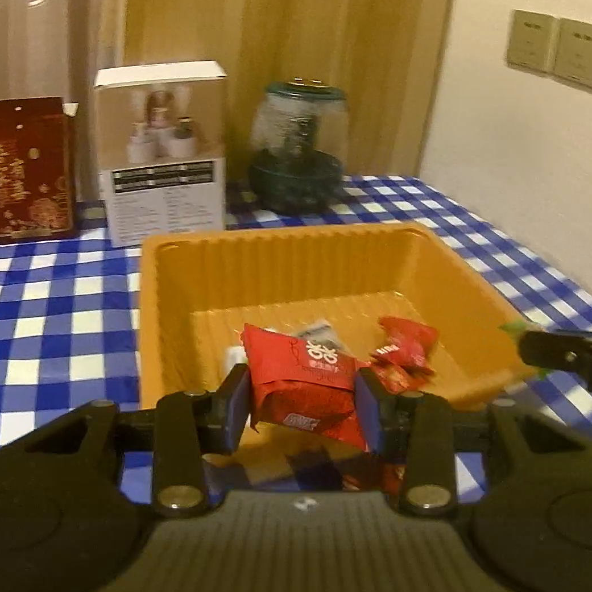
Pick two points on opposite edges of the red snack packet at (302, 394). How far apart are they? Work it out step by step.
Actual size: about 3.3 cm
Edge pixels: (295, 428), (313, 343)
Size in pixels = sqrt((313 - 295)^2 + (428 - 343)^2) = 87 px
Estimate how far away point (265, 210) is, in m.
0.546
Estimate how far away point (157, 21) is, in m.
0.435
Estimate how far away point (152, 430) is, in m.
0.092
